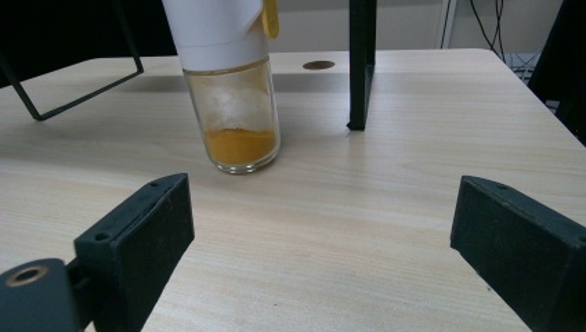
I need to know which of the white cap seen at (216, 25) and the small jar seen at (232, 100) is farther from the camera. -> the small jar
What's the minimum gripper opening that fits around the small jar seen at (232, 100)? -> 6.2 centimeters
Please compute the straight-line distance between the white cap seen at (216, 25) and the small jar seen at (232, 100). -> 5.2 centimeters
